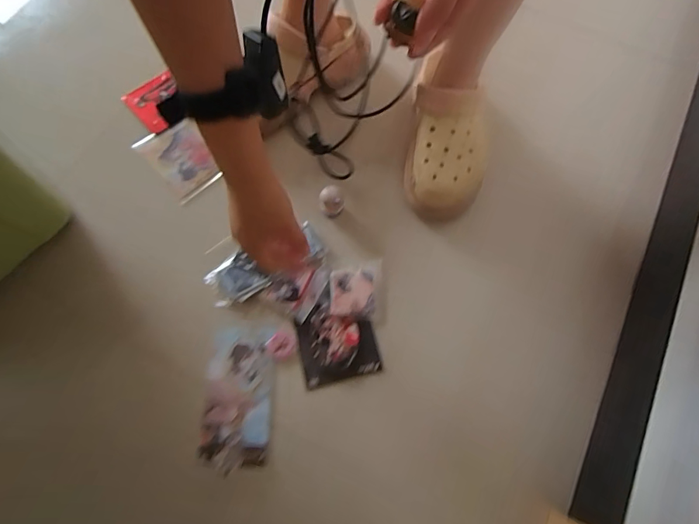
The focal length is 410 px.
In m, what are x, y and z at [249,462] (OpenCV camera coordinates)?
(-0.116, 0.232, 0.479)

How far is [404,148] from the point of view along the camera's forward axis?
0.664 meters

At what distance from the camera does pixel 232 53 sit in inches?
12.10

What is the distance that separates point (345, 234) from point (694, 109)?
22.04 inches

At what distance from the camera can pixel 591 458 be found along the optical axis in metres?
0.472

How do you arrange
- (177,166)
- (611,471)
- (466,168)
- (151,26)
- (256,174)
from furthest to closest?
(177,166)
(466,168)
(611,471)
(256,174)
(151,26)

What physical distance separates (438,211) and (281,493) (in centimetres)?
50.7

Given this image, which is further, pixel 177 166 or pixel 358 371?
pixel 177 166

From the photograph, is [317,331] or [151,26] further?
[317,331]

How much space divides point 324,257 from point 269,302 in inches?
3.64

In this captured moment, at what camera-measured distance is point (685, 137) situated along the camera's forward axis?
0.606m

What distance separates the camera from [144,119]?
2.083 ft

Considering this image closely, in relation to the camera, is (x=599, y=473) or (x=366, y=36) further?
(x=366, y=36)

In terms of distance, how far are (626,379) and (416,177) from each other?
34.7 cm

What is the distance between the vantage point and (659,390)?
16.26 inches

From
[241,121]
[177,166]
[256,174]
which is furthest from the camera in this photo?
[177,166]

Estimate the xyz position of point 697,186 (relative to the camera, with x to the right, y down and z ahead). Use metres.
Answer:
(0.432, -0.094, 0.513)

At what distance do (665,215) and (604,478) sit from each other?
0.352 meters

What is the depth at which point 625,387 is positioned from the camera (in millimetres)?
469

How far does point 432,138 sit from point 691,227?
0.322 metres

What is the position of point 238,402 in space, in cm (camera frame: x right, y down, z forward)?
(-13.5, 17.0, 50.3)

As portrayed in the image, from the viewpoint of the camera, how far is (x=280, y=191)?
391 mm

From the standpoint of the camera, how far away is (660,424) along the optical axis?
1.287ft
